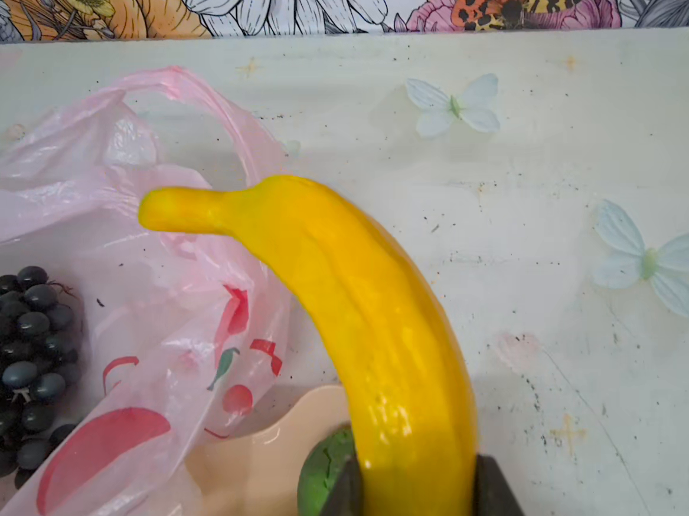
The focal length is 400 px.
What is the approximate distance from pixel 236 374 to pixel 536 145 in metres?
0.330

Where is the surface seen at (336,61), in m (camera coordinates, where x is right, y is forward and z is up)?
(-0.005, 0.481, 0.219)

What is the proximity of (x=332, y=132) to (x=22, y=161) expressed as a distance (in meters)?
0.243

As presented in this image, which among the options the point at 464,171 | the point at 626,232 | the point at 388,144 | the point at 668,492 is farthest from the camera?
the point at 388,144

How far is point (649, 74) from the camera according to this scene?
0.378 meters

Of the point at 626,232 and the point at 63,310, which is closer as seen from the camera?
the point at 626,232

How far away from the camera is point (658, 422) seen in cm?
25.3

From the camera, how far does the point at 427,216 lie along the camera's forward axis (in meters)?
0.366

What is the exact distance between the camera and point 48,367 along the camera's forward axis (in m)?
0.356

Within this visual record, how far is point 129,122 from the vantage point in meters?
0.319

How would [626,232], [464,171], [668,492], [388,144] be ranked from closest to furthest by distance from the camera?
[668,492] → [626,232] → [464,171] → [388,144]

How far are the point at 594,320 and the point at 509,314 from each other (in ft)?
0.225

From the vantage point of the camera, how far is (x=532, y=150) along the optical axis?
371 millimetres

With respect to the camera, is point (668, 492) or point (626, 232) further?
point (626, 232)

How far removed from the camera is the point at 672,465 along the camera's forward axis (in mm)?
240

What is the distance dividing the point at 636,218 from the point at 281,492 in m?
0.353

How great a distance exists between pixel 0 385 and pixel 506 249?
39.4 centimetres

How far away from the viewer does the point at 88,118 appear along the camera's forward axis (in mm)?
312

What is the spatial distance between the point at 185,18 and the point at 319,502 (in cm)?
56.5

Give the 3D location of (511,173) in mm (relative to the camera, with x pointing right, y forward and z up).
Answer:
(165, 366, 78)

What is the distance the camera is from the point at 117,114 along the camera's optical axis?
316mm

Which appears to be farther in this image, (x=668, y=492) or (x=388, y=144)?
(x=388, y=144)

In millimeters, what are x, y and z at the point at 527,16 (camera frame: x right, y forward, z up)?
(227, 455, 280)
